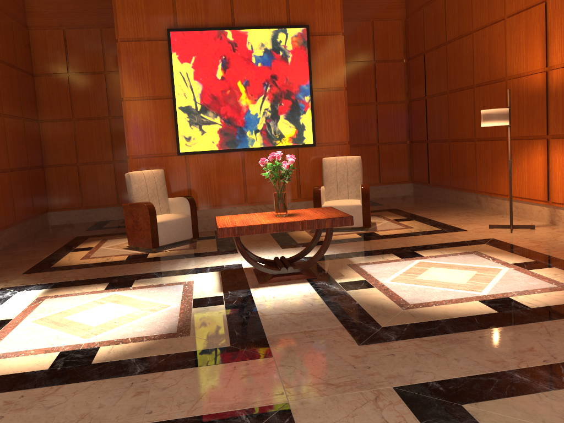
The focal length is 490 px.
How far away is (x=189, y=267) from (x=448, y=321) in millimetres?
2733

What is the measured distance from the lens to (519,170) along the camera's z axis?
21.1 feet

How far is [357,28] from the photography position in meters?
9.40

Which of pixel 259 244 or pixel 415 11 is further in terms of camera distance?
pixel 415 11

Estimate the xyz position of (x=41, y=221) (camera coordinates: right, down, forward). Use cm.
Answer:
(-418, 51, 848)

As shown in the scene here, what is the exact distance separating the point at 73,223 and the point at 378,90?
20.6ft

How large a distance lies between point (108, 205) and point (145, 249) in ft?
10.9

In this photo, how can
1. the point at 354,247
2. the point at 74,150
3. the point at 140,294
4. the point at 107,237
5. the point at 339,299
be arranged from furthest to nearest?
1. the point at 74,150
2. the point at 107,237
3. the point at 354,247
4. the point at 140,294
5. the point at 339,299

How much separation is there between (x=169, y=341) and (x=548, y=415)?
2092mm

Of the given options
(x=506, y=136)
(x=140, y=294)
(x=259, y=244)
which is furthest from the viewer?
(x=506, y=136)

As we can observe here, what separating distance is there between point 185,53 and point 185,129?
105cm

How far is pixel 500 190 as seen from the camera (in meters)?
6.87

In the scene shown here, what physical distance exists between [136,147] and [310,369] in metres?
5.03

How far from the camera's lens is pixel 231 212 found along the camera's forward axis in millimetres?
7154

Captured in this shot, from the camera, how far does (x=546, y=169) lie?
5925 millimetres

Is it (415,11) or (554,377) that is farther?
(415,11)

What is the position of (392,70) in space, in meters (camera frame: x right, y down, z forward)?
(2.17, -2.38, 9.58)

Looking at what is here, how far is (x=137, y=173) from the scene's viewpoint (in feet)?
20.5

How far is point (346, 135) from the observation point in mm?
7291

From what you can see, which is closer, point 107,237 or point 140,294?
point 140,294

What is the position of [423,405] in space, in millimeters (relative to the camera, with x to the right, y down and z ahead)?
(627, 943, 2159)

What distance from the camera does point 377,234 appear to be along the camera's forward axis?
6.04 m

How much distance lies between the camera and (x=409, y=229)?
6260 mm
